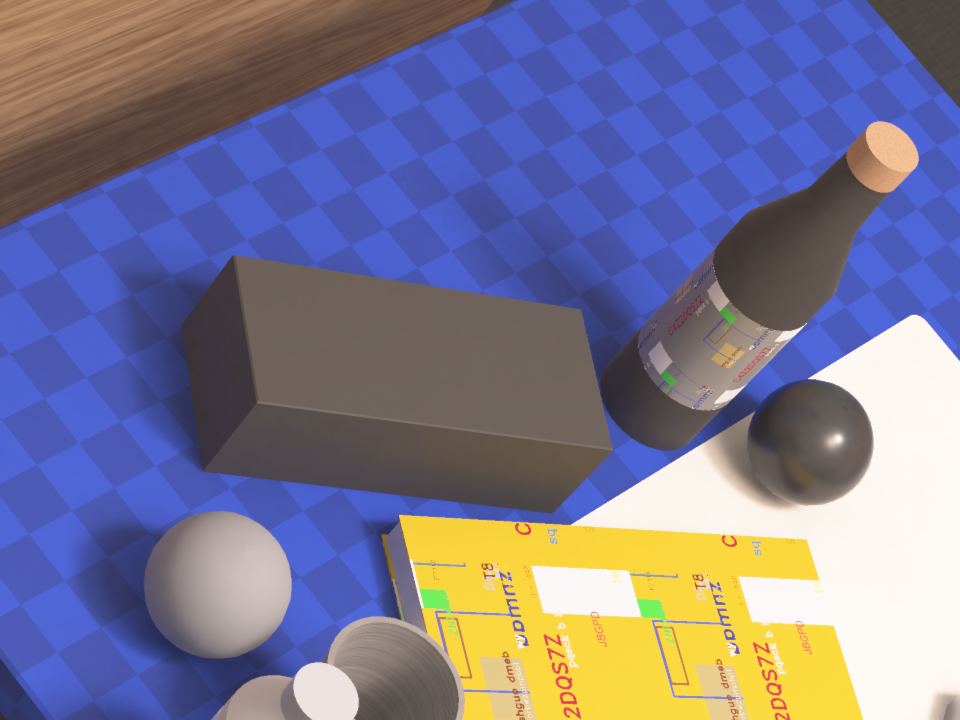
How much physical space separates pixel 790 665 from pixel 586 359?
0.185 meters

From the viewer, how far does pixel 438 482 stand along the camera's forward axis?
1573mm

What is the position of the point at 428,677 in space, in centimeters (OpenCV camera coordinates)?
(-2.3, 14.2, 143.6)

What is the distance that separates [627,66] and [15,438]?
0.510 meters

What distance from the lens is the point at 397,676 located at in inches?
56.93

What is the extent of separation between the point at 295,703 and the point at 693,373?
0.386 m

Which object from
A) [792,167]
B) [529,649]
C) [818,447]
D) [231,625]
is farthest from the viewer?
[792,167]

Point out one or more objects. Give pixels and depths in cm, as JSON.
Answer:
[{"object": "box", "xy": [392, 387], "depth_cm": 152.8}, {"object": "ball", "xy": [217, 585], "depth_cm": 141.7}]

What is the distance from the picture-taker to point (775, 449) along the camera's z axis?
65.48 inches

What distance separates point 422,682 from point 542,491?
0.186m

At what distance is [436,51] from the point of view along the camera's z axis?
1.771 metres

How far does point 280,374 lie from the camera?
149.8 centimetres

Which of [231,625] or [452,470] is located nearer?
[231,625]

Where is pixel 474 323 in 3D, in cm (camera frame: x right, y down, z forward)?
(-0.3, -1.8, 157.8)

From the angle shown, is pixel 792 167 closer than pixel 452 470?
No

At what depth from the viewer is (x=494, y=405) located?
1.553 meters

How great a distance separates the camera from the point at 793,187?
6.080 ft

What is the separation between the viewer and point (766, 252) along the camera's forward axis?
1576 millimetres
